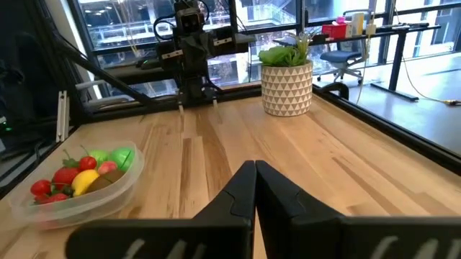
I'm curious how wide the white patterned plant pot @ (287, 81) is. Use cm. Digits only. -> 12.5
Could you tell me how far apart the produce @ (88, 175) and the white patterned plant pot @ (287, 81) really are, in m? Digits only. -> 0.447
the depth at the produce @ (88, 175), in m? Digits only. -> 0.355
